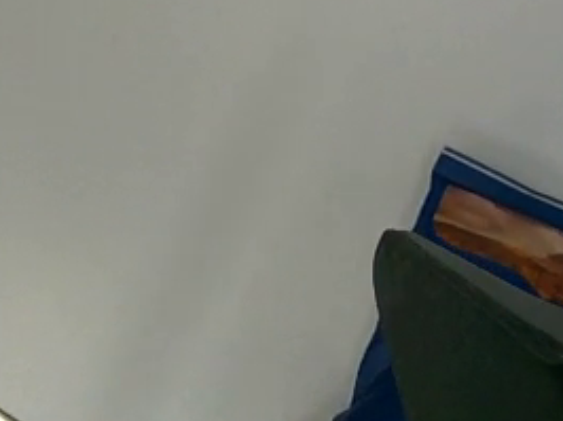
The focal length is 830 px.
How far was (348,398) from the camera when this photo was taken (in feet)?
1.42

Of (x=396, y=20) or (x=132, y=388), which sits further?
(x=396, y=20)

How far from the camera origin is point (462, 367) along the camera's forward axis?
117 mm

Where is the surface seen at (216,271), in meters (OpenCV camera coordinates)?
(-0.035, 0.032, 0.448)

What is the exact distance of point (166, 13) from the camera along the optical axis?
0.48m

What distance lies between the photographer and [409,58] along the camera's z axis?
1.542 ft

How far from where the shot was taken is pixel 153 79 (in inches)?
18.59

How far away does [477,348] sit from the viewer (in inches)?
4.39

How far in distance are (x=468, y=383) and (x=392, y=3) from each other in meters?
0.39

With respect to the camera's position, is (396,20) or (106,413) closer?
(106,413)

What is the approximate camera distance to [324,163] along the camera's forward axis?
1.505ft

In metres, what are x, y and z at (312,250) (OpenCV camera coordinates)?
(0.015, 0.021, 0.449)

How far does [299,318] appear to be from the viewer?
1.449ft

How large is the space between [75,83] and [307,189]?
149 millimetres

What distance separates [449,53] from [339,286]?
0.14m

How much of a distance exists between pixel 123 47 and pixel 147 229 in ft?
0.36

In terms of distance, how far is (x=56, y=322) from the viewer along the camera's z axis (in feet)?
1.46

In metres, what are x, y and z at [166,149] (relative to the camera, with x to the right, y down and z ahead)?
(-0.065, -0.035, 0.463)

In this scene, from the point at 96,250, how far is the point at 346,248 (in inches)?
5.30

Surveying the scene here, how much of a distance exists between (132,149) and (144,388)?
0.13 metres
